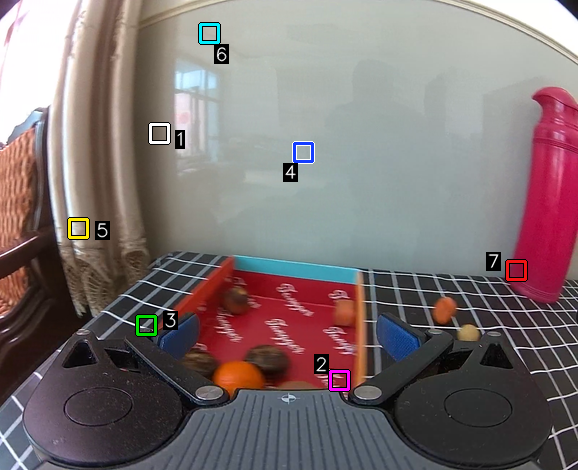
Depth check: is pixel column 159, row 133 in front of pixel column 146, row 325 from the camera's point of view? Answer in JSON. {"result": false}
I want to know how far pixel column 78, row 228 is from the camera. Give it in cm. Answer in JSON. {"result_cm": 41.1}
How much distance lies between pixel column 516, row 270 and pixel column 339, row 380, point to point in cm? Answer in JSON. {"result_cm": 41.2}
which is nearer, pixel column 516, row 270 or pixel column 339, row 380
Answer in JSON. {"result": "pixel column 339, row 380"}
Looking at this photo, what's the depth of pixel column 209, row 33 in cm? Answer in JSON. {"result_cm": 39.6}
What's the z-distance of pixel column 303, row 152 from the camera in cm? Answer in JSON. {"result_cm": 45.2}
